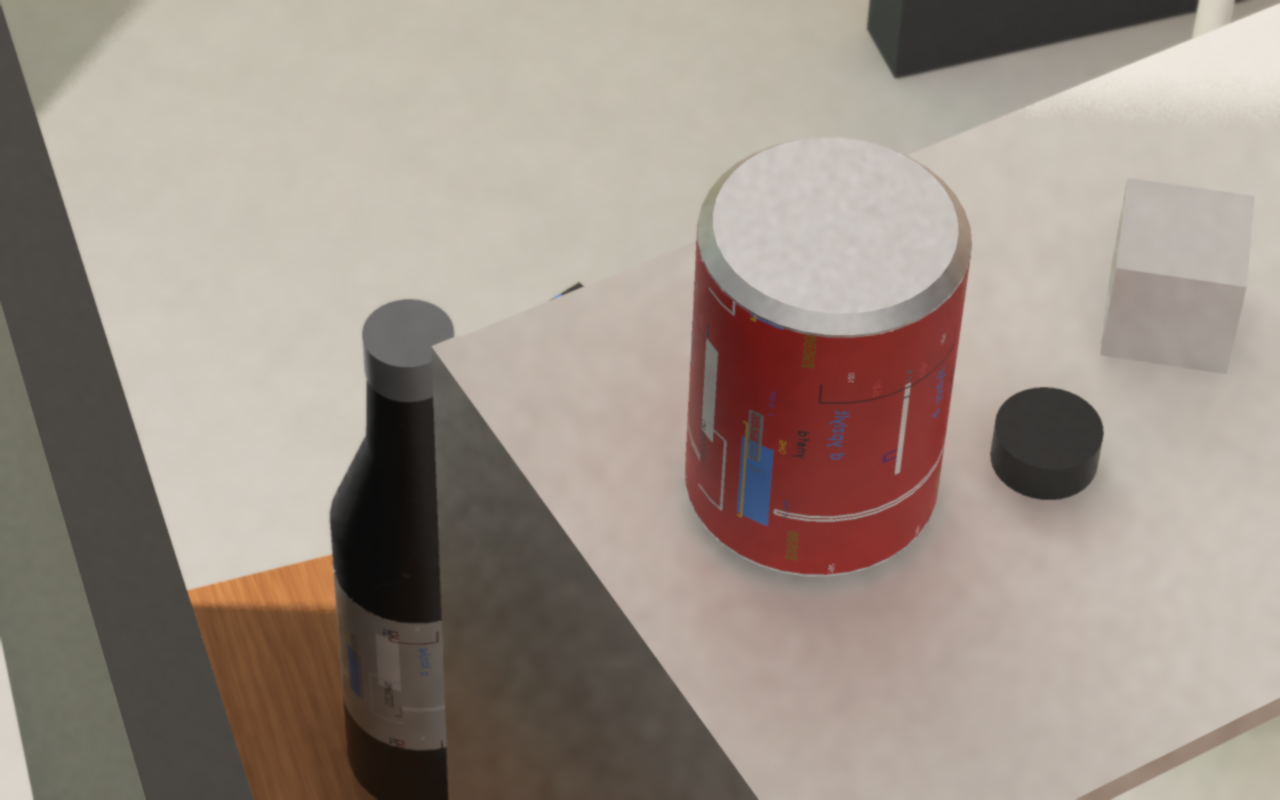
The distance between the lens and the bottle at column 393, row 565 is 44 in.
The range from the camera to the can at column 823, row 353 is 34 in.
For point column 930, row 606 versus point column 333, row 477, the deeper object is point column 333, row 477.
Along the camera's viewing axis, point column 494, row 706 is 43 in out.
From the viewpoint of this photo, the cube at column 1178, row 275 is 39 in away.
The estimated distance from the cube at column 1178, row 275 to the can at column 823, row 353 is 6 in.
